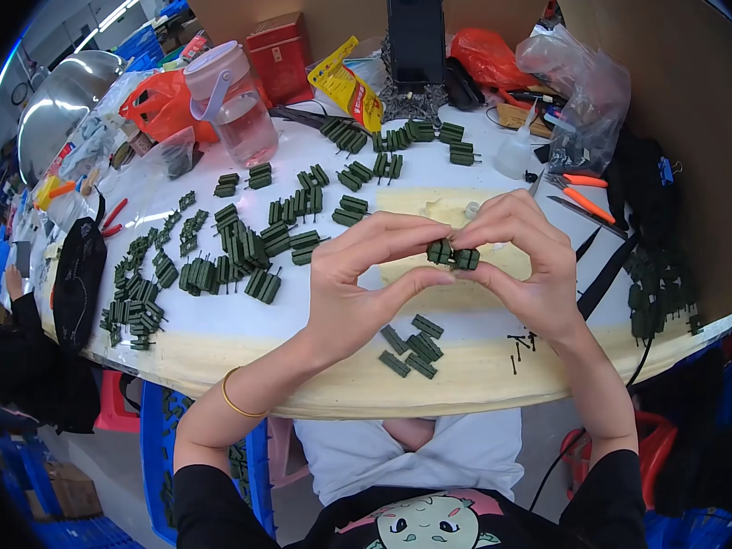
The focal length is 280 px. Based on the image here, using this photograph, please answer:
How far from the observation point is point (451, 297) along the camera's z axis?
0.281 meters

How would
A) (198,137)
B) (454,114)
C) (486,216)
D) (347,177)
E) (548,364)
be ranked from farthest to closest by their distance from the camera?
(198,137)
(454,114)
(347,177)
(548,364)
(486,216)

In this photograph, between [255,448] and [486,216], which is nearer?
[486,216]

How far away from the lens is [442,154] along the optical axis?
356 mm

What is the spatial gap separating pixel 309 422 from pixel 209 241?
14.19 inches

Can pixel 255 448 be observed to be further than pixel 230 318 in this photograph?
Yes

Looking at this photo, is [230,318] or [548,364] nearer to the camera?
[548,364]

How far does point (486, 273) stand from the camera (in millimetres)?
182

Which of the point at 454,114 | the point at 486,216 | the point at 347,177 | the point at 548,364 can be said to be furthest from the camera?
the point at 454,114

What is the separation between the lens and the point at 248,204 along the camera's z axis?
360 millimetres

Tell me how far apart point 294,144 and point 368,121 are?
118 millimetres

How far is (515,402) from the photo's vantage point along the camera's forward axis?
0.243m

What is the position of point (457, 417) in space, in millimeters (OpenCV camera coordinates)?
(165, 266, 453)

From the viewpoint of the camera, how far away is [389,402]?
0.835 ft

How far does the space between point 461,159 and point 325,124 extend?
8.20 inches

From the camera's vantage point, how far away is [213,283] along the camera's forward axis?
30.9 centimetres

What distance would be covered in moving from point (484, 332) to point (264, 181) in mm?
339

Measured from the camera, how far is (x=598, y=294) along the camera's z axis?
0.853 feet

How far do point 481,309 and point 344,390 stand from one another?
16.2 cm

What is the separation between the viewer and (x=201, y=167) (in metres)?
0.414

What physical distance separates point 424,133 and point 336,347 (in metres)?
0.310

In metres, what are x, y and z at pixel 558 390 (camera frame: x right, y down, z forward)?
(0.206, 0.126, 0.234)

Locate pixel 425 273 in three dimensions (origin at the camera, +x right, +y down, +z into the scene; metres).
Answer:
(0.039, 0.000, 0.184)
